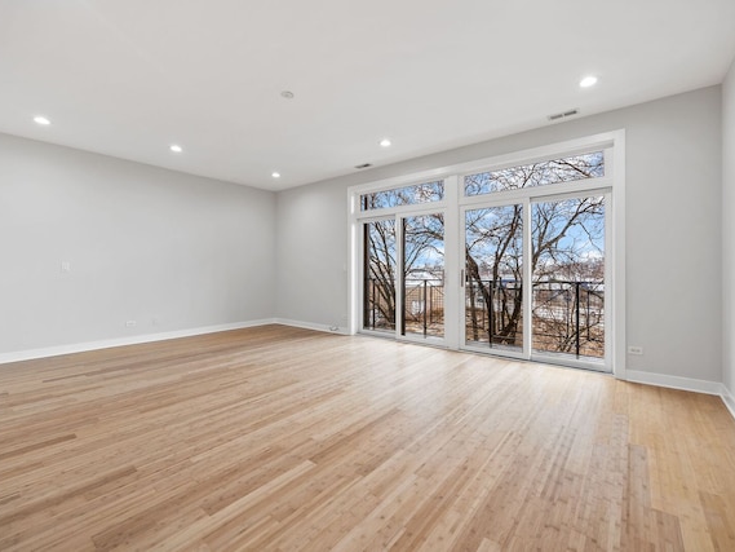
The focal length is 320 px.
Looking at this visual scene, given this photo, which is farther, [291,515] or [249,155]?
[249,155]

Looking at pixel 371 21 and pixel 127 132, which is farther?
pixel 127 132

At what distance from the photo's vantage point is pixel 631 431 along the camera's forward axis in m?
2.18

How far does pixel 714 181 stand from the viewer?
9.16 feet

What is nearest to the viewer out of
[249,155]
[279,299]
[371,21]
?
[371,21]

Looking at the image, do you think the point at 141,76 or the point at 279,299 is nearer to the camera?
the point at 141,76

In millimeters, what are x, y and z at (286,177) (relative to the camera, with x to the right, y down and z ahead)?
(-1474, -1787, 5908)

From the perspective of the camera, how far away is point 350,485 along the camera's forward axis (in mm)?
1648

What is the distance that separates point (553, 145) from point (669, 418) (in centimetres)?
284

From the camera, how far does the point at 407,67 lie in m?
2.67

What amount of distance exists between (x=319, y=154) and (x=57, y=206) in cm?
355

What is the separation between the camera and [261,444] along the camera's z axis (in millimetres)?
2067

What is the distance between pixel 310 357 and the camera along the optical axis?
13.5 ft

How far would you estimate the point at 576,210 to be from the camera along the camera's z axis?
12.1 ft

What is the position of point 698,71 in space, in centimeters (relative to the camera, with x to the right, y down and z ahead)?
(278, -171, 264)

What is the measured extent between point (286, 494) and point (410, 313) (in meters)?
3.82

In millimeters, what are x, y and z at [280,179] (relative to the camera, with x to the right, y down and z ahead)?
(-1589, -1787, 5989)

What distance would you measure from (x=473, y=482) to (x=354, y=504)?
2.06 ft

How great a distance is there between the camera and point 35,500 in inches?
62.2

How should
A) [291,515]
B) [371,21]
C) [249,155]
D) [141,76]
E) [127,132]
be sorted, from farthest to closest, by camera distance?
1. [249,155]
2. [127,132]
3. [141,76]
4. [371,21]
5. [291,515]

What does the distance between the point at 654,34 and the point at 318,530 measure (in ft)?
12.1

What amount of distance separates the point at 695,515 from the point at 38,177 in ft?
22.3

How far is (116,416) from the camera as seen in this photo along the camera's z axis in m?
2.49
